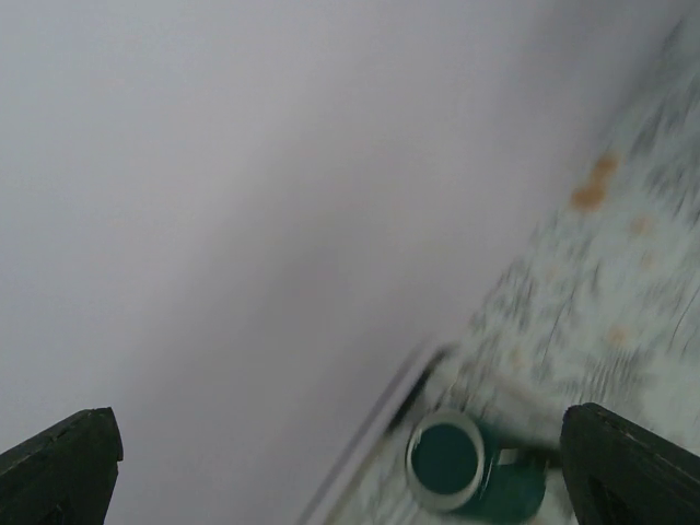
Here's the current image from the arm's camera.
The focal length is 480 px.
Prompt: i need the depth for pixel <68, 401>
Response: 34.8 cm

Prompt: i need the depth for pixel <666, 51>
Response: 54.5 cm

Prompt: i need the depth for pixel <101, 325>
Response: 33.9 cm

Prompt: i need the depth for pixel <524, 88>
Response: 46.7 cm

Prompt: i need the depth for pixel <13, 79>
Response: 26.0 cm

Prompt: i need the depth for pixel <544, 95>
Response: 48.5 cm

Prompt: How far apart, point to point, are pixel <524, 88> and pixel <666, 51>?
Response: 21.3 cm

